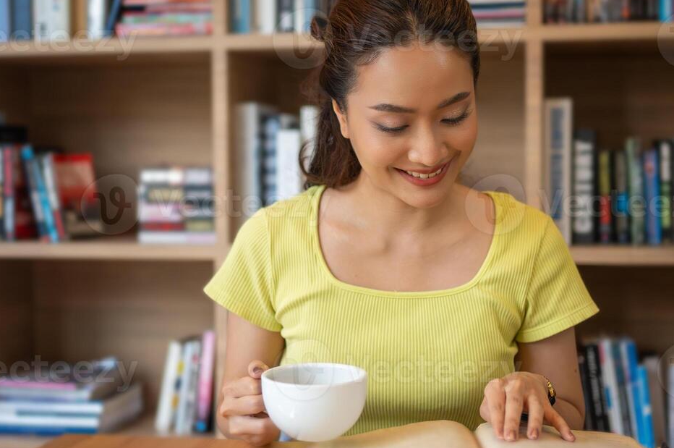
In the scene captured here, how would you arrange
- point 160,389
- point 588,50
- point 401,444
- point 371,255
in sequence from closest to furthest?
1. point 401,444
2. point 371,255
3. point 588,50
4. point 160,389

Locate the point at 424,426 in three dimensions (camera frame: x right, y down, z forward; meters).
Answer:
(0.10, 0.23, 1.00)

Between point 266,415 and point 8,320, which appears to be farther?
point 8,320

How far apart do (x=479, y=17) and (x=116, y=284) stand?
4.14 feet

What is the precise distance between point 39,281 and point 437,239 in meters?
1.50

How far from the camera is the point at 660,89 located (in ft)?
7.13

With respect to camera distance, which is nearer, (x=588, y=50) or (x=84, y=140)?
(x=588, y=50)

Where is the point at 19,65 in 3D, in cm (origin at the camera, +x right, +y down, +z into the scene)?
(-87, -44, 242)

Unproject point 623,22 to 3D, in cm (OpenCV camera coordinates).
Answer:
(63, -45, 191)

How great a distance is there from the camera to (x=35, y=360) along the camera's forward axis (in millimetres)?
2517

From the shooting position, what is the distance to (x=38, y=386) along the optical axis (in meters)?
2.23

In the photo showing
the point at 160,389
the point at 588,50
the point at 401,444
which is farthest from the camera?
the point at 160,389

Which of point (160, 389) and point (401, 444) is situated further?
point (160, 389)

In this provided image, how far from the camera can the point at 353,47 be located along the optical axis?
1.34 metres

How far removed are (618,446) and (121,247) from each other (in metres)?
1.44

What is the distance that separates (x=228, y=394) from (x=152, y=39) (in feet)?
3.84

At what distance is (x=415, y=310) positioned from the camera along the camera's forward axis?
1.37 m

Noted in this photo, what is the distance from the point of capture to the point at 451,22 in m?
1.31

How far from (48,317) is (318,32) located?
4.73 ft

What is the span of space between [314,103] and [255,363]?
64 centimetres

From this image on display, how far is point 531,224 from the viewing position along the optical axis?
1.46m

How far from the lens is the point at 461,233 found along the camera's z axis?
1.46m

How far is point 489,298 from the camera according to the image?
4.53ft
